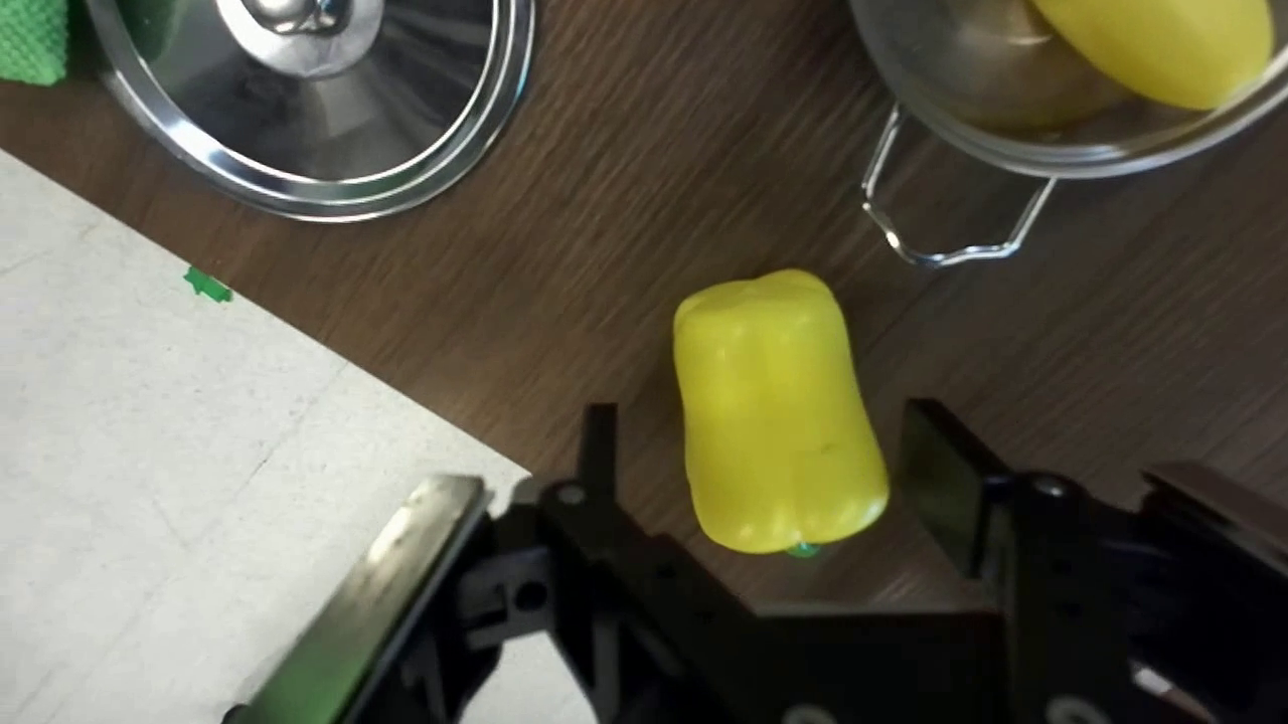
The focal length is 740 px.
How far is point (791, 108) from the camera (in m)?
0.17
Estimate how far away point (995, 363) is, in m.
0.20
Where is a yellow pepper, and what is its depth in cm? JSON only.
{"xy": [779, 416], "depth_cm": 16.8}
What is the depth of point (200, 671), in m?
1.17
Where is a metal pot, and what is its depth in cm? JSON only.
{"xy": [995, 152], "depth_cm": 14.6}
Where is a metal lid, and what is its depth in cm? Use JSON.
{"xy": [322, 191], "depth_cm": 17.7}
